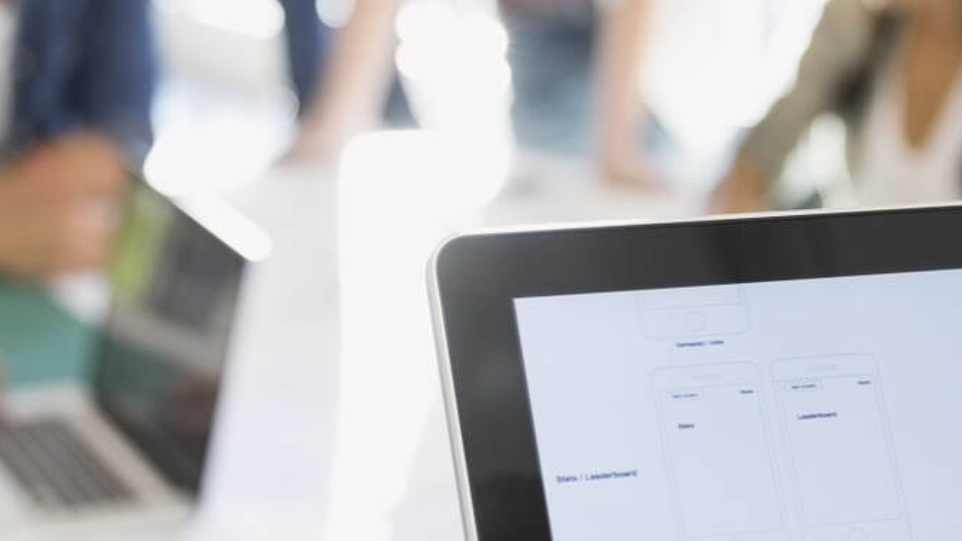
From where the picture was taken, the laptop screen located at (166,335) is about 1.9 meters away.
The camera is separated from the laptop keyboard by 1.8 meters.
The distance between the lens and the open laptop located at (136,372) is 1.9 meters.
